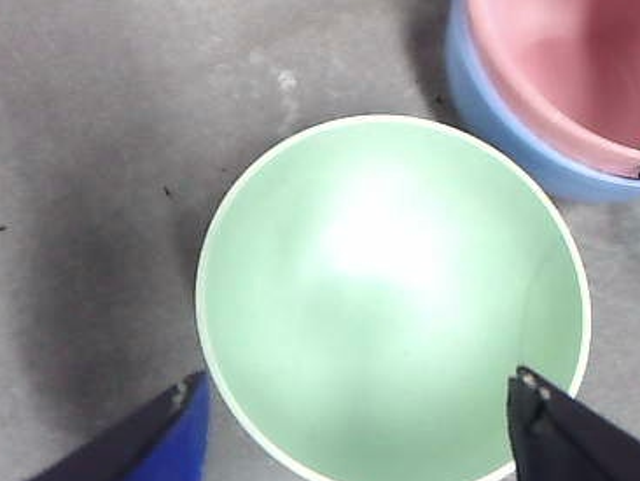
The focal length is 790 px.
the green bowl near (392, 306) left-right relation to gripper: right
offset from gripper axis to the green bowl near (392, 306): 1.4 centimetres to the right; 8.7 centimetres down
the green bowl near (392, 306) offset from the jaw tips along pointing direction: 21.6 centimetres
